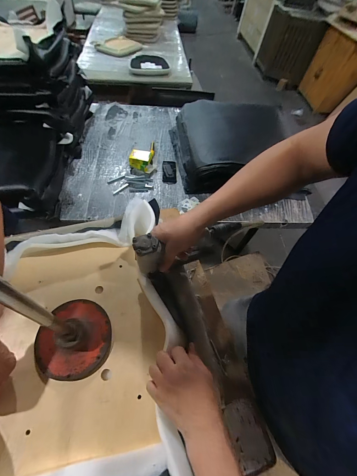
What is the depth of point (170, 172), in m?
1.25
